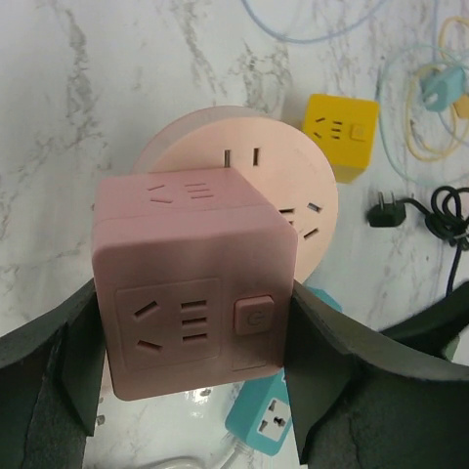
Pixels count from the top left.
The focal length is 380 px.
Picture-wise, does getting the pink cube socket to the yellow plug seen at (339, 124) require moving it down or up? up
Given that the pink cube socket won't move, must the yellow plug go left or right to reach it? left
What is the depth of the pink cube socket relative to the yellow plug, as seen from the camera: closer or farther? closer
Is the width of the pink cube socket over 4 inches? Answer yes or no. no
